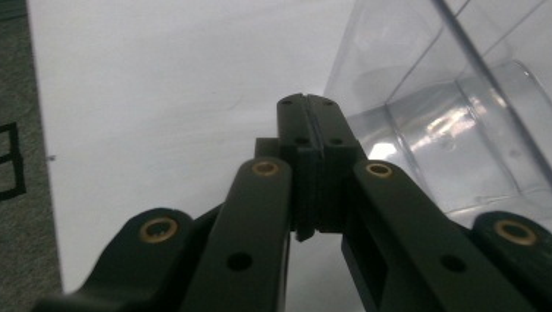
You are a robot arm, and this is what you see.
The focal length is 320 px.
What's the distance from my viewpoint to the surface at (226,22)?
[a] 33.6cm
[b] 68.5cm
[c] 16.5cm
c
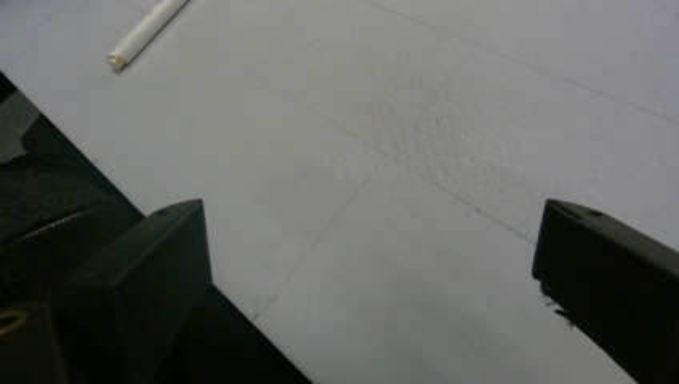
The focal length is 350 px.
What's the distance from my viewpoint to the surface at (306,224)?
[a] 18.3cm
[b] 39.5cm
a
